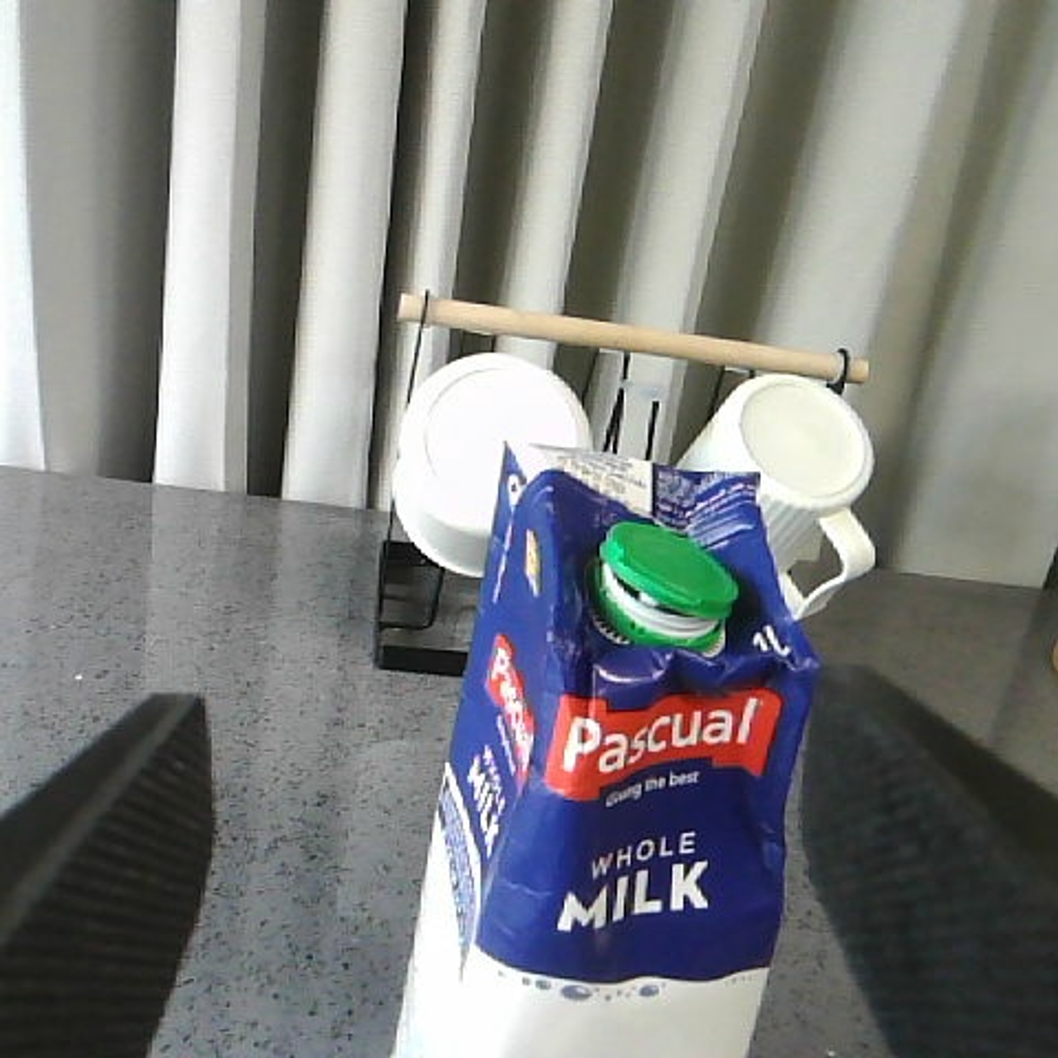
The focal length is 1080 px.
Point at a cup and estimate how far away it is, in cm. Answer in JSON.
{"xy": [781, 428], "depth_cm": 50.2}
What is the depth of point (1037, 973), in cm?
7.2
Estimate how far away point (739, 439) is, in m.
0.493
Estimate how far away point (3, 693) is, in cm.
47.1
